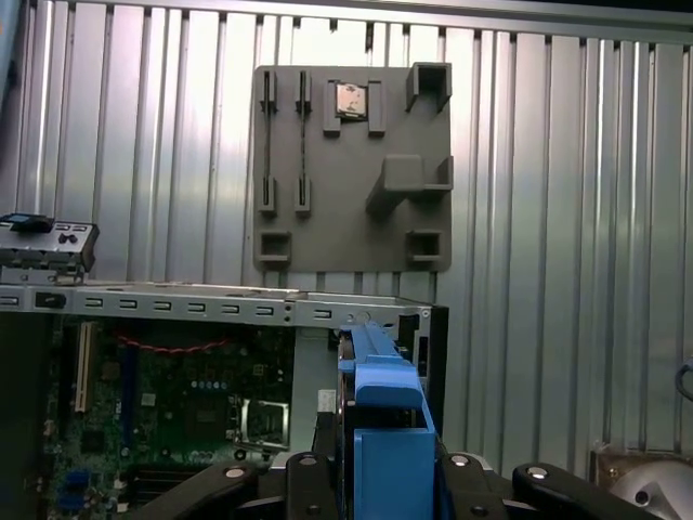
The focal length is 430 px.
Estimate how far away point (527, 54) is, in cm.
46.8
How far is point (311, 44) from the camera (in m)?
0.46
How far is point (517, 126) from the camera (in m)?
0.47
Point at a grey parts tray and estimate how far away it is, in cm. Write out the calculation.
Pixel: (352, 161)
Opposite edges: (352, 67), (352, 271)
Size in pixels = 271 − 67 = 204 px
Physical size ≈ 21.4 cm
Depth = focal length × physical size ÷ size in pixels = 430 × 21.4 ÷ 204 = 45.1 cm
